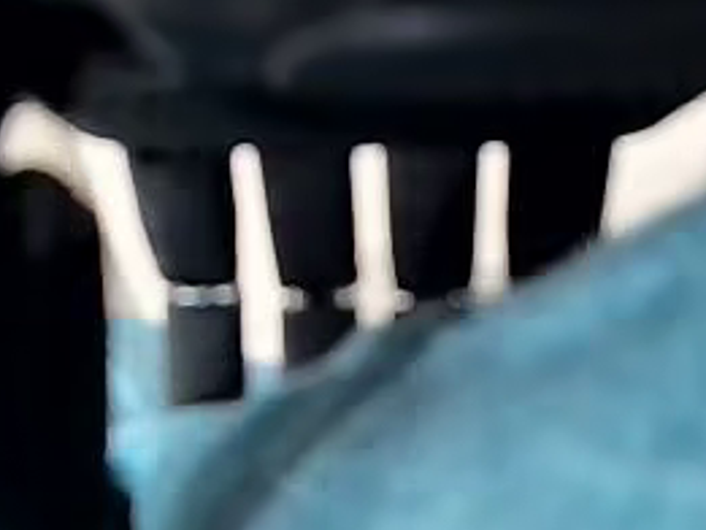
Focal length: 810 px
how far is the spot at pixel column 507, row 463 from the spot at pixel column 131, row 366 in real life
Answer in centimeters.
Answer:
Roughly 10.1 cm in a straight line.
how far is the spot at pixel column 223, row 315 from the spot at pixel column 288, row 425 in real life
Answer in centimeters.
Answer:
Roughly 4.0 cm in a straight line.
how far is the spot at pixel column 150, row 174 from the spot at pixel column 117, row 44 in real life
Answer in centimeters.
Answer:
Roughly 5.7 cm in a straight line.
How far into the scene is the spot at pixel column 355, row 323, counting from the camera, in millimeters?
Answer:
It's roughly 139 mm from the lens.
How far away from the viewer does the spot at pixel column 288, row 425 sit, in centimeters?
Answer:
Approximately 10.3 cm.
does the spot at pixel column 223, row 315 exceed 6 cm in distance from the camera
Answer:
yes
